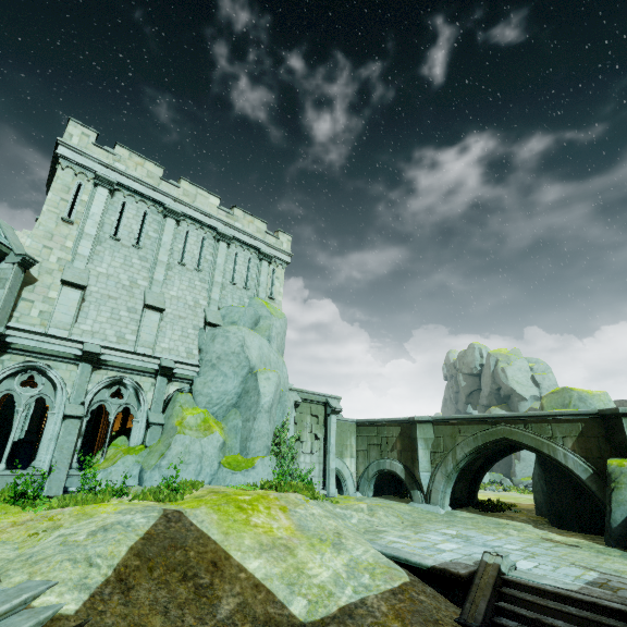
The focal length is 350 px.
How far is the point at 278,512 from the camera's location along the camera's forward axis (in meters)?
11.4

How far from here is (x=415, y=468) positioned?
20.5 m

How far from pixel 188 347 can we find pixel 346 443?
1268cm

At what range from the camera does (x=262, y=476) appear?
15.5 m

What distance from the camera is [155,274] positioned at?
17525 millimetres

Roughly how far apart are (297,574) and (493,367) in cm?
5041

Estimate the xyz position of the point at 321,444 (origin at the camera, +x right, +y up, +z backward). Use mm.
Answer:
(473, -8266, -21696)

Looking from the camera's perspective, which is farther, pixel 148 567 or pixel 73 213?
pixel 73 213

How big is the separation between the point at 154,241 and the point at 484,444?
2024cm

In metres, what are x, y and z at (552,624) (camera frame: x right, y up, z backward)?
(4.98, -6.51, -7.30)

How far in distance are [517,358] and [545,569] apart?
4663 cm

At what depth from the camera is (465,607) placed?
812 centimetres

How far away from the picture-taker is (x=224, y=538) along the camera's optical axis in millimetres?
9030

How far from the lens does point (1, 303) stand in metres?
12.4

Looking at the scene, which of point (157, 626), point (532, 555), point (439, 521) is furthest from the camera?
point (439, 521)

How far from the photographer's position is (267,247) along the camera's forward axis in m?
23.3

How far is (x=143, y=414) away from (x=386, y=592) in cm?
1207

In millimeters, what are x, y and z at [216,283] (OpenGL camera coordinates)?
(-5631, 1692, -19860)

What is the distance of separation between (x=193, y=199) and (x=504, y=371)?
46.4m

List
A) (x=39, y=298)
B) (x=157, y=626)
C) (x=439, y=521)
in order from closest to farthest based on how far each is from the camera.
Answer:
(x=157, y=626), (x=39, y=298), (x=439, y=521)

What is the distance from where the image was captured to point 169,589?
23.1 ft

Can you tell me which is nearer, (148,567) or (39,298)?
(148,567)
